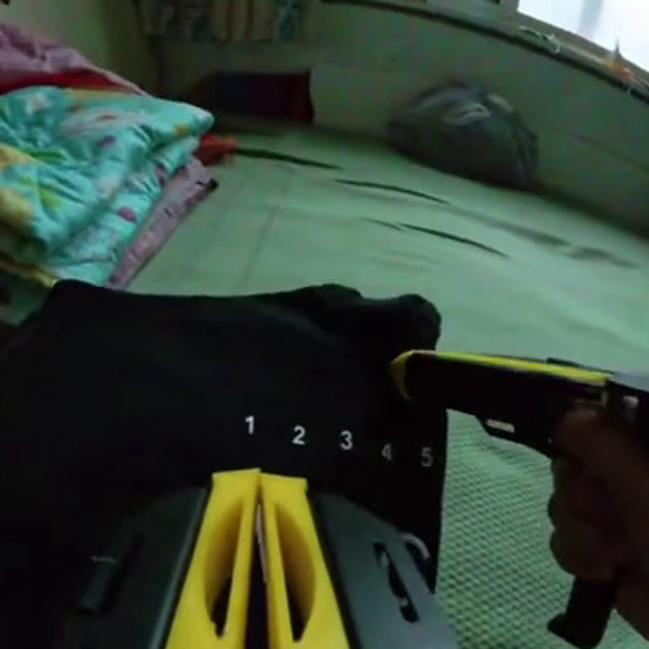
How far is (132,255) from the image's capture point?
0.55 meters

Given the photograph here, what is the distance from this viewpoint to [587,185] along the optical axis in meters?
1.36

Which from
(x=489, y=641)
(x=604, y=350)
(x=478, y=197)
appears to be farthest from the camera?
(x=478, y=197)

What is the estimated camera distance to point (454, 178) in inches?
46.69

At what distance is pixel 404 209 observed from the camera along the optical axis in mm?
890

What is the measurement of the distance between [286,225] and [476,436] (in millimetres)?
476

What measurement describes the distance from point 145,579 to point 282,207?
0.78 metres

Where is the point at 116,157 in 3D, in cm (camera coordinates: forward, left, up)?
(49.4, 22.6, 20.9)

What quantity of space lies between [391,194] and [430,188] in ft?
0.49

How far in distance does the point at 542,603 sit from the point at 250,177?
0.89 m

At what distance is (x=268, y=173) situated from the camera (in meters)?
0.96

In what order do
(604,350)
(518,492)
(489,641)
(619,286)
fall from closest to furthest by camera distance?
(489,641)
(518,492)
(604,350)
(619,286)

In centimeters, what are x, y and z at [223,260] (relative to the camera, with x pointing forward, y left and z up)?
(62.5, 13.4, 9.2)

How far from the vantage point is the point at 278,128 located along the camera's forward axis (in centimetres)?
129.4

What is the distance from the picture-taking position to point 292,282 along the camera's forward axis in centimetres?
58.8

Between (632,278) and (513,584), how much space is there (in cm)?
93.2

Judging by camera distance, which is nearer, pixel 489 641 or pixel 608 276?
pixel 489 641

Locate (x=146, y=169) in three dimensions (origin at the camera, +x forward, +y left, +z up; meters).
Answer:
(0.584, 0.224, 0.222)

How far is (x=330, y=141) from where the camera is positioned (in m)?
1.26

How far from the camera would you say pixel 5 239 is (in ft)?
1.18

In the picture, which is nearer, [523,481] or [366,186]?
[523,481]

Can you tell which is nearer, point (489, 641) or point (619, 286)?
point (489, 641)

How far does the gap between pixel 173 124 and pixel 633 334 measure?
0.77m
